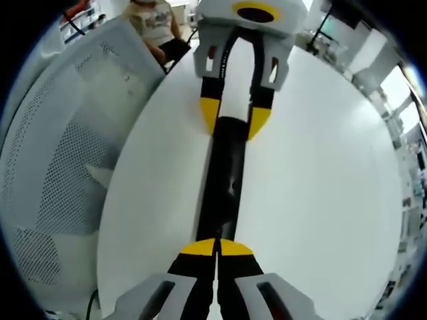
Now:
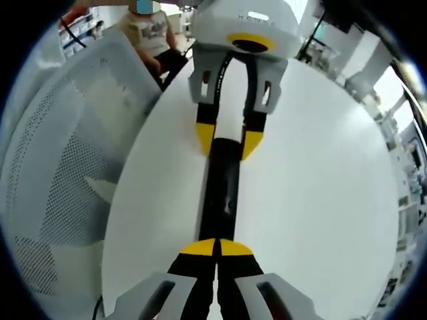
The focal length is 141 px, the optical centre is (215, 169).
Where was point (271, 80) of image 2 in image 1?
[278, 56]
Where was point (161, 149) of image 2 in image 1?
[163, 130]
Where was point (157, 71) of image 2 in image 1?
[161, 60]
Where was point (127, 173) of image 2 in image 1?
[127, 154]
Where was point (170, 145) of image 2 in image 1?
[172, 126]
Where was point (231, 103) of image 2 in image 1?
[236, 86]
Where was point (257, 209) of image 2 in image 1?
[263, 195]
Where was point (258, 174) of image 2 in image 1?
[264, 158]
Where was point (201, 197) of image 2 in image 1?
[204, 179]
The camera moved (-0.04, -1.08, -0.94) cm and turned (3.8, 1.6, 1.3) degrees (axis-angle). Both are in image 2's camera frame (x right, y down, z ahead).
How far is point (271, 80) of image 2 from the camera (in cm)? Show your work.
Same point in image 1: (278, 56)
Lens distortion: too large to triangulate
Depth by eye ~ 11.0 cm
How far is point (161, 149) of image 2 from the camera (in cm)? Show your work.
Same point in image 1: (163, 130)
Lens distortion: small
Without the rotation = (163, 130) rotated by (-3.8, -1.6, -1.3) degrees = (159, 141)
Shift in y = 141 - 149 = -8 px, too small to triangulate
Depth by eye ~ 18.0 cm
